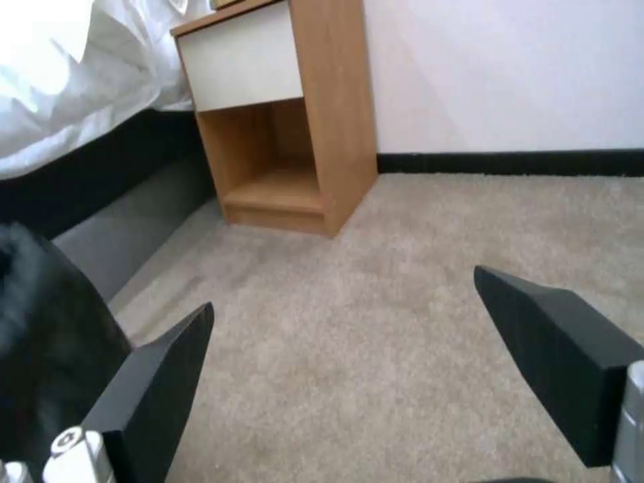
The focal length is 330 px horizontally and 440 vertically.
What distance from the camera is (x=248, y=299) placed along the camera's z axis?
71.7 centimetres

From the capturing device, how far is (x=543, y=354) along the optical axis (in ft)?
0.307

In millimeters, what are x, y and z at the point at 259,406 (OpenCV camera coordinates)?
(-99, 197, 514)

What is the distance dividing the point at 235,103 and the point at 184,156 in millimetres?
377

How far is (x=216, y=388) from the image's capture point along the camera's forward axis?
55.8cm

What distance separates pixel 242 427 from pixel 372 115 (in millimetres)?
712

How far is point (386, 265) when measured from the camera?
69.5cm

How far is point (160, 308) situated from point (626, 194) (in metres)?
1.032

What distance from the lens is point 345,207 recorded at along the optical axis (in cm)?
85.7

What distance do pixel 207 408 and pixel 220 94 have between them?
0.557 meters

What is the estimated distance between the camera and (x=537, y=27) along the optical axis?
0.705m

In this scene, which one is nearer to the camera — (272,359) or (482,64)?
(272,359)

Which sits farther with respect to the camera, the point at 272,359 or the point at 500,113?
the point at 500,113

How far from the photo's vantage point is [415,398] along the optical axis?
1.523 feet

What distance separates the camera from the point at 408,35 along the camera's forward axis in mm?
845

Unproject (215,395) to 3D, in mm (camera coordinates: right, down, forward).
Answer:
(-180, 197, 549)

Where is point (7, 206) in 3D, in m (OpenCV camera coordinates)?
(-0.608, -0.045, 0.632)

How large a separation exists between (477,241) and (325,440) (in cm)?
44.1

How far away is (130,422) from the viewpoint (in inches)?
2.94

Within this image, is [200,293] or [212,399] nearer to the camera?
[212,399]

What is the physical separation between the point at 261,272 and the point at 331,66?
0.394 m

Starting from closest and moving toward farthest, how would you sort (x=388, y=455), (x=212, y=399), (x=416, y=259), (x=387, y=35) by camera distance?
(x=388, y=455) → (x=212, y=399) → (x=416, y=259) → (x=387, y=35)

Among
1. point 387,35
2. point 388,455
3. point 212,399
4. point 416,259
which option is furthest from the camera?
point 387,35
